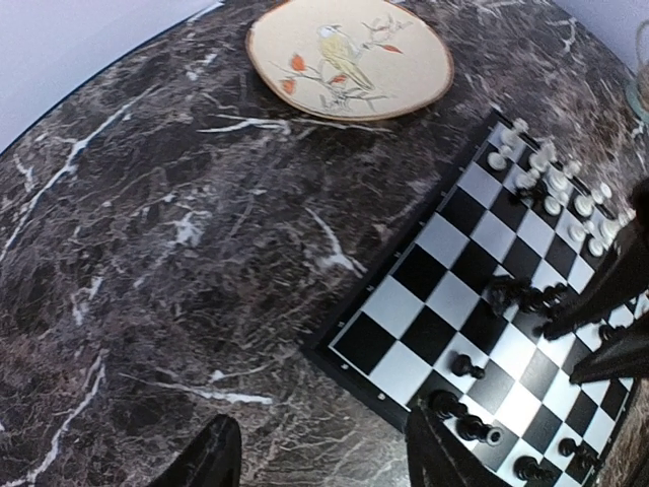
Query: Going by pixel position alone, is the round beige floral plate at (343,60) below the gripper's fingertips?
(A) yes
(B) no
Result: B
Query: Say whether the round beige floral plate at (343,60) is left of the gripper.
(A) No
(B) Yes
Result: A
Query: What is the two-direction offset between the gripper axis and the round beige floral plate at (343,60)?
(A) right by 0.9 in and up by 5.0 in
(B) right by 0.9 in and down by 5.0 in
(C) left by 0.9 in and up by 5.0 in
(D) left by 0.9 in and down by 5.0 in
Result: A
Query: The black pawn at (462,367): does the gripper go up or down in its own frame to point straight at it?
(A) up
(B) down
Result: B
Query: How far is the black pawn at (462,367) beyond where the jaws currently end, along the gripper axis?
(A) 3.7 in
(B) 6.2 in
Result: A
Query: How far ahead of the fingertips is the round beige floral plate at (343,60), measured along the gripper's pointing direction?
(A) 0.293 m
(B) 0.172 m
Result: A
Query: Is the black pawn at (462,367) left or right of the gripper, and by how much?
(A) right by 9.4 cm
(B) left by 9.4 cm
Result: A
